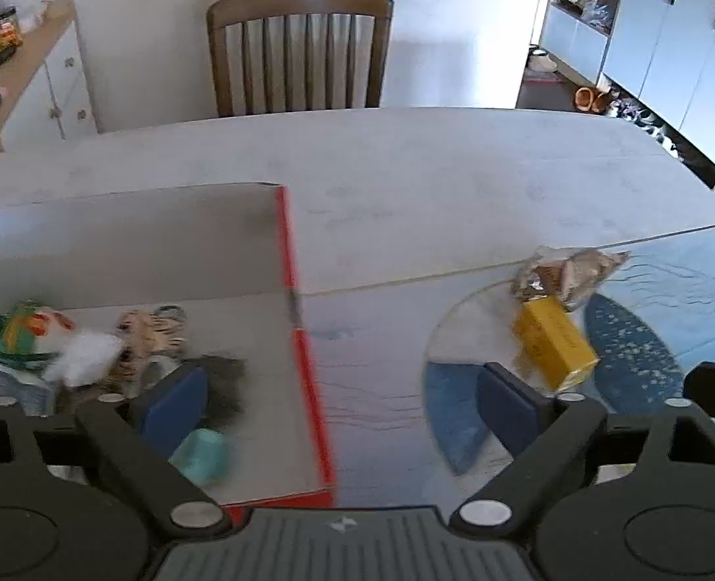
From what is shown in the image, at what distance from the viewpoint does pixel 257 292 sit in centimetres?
39.2

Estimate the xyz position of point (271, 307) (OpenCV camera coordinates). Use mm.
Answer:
(-68, 14, 387)

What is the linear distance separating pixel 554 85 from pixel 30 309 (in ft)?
9.815

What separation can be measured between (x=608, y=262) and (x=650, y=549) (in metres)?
0.397

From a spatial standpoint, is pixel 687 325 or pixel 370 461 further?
pixel 687 325

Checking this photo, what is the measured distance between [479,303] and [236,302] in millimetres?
203

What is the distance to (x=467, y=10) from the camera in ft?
3.962

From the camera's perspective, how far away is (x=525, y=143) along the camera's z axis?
604 mm

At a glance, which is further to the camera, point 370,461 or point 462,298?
point 462,298

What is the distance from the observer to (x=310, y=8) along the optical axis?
3.318 ft

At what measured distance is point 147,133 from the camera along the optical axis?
55.3 cm

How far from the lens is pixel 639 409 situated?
0.346m

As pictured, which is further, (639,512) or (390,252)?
(390,252)

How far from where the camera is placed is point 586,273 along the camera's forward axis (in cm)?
37.7

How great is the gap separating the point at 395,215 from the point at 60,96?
777mm

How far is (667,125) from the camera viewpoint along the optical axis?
6.924ft

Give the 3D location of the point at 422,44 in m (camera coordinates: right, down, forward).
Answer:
(0.187, -0.688, 1.254)

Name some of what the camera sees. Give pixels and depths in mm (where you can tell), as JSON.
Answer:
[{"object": "yellow box", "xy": [556, 340], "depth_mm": 350}, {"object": "foil packet", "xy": [568, 271], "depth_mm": 371}, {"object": "red-edged box", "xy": [298, 340]}]
